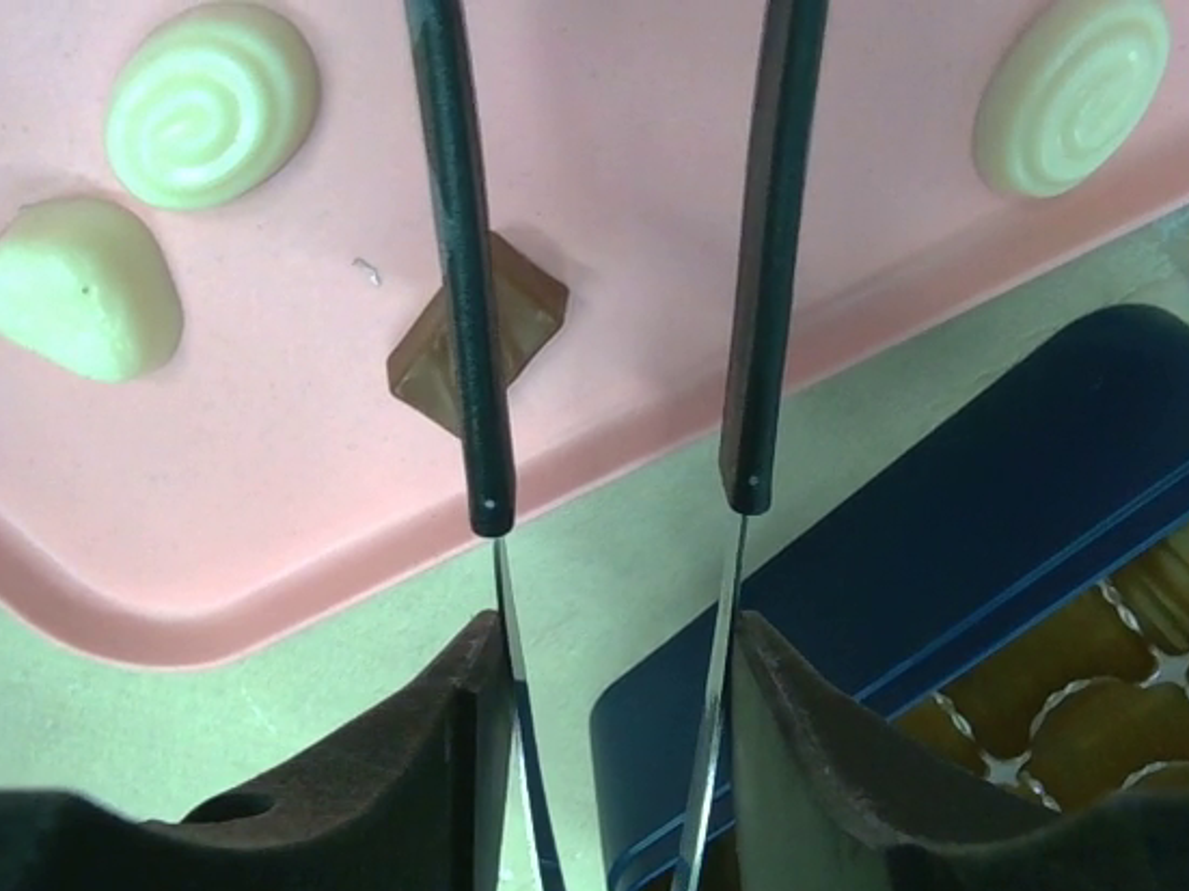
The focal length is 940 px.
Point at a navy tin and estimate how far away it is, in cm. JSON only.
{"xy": [1129, 432], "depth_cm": 17.8}
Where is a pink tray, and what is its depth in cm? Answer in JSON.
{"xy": [178, 508], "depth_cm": 20.5}
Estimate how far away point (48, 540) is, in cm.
20.6
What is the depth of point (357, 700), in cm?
25.0
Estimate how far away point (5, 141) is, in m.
0.158
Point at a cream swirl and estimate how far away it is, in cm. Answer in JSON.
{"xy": [214, 96], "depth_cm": 14.6}
